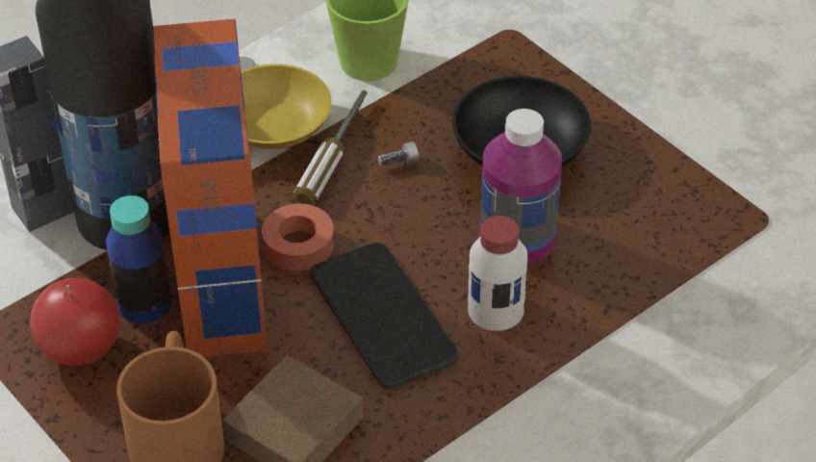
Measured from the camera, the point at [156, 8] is 3.22 m away.
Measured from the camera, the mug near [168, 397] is 1.39 m away.
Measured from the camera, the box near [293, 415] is 1.37 m away.
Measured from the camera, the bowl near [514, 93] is 1.64 m away.
